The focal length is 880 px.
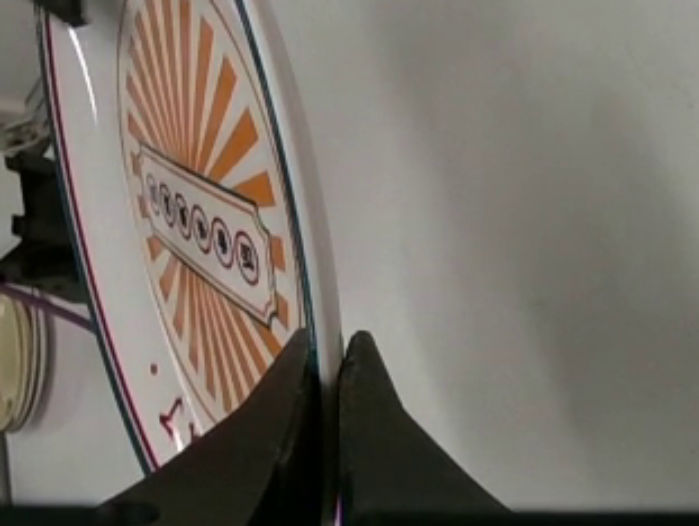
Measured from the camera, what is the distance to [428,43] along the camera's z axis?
0.49 m

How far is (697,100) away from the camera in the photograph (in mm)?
360

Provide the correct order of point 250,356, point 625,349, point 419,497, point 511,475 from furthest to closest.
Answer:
point 511,475
point 625,349
point 250,356
point 419,497

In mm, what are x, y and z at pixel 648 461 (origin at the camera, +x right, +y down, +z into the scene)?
(126, 84, 366)

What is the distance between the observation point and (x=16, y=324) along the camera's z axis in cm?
89.1

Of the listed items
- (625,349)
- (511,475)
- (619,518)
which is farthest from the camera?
(511,475)

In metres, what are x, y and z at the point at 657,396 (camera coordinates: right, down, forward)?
(0.129, 0.056, 0.366)

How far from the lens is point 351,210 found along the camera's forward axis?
53.3 cm

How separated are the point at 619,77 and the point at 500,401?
164 mm

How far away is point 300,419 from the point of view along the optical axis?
0.10m

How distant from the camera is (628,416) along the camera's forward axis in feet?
1.23

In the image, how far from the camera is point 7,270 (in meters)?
0.57

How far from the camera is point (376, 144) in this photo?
1.699ft

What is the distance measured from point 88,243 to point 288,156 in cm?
15.7

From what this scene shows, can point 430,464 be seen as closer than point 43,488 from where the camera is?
Yes

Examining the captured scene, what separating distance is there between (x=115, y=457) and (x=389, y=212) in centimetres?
38.6

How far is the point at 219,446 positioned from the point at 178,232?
0.13m

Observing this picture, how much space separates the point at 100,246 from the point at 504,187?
233 millimetres

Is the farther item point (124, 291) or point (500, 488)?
point (500, 488)

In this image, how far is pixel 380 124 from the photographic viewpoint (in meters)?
0.52

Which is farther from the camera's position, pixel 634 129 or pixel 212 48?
pixel 634 129

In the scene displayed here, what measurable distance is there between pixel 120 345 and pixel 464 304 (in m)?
0.23

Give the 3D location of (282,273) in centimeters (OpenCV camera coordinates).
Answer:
(-1.3, 0.2, 16.7)
